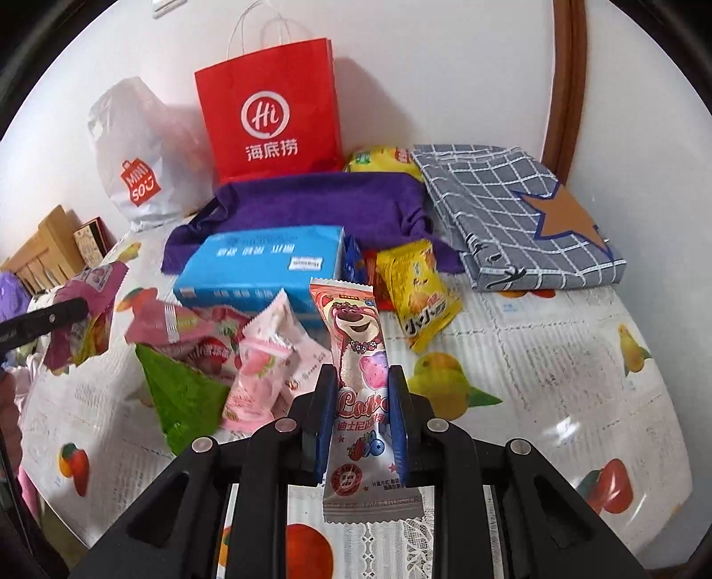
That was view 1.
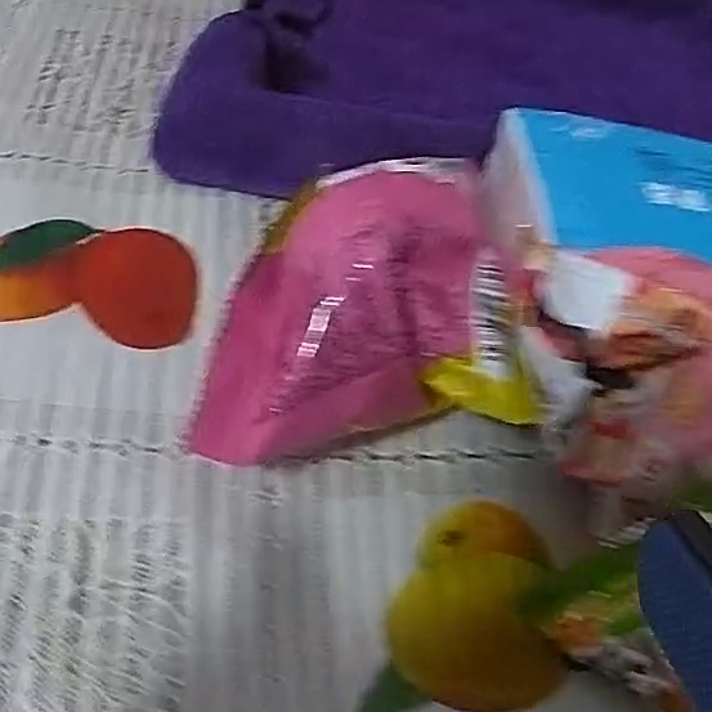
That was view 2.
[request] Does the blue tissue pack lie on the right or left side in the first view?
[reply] left
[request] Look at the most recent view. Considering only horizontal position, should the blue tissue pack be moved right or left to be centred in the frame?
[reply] left
